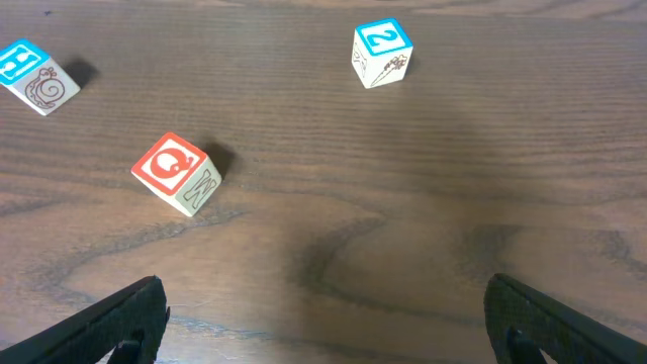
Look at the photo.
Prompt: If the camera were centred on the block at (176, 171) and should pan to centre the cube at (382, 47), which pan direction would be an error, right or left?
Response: Left

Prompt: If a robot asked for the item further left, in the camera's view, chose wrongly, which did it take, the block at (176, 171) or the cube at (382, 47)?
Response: The cube

